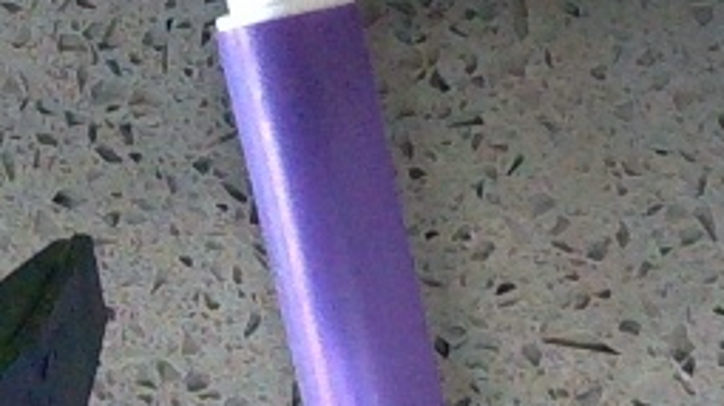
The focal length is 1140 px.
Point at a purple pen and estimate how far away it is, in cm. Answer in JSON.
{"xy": [291, 32], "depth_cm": 11.8}
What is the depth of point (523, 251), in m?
0.130
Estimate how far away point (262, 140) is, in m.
0.120
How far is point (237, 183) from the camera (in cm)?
13.1
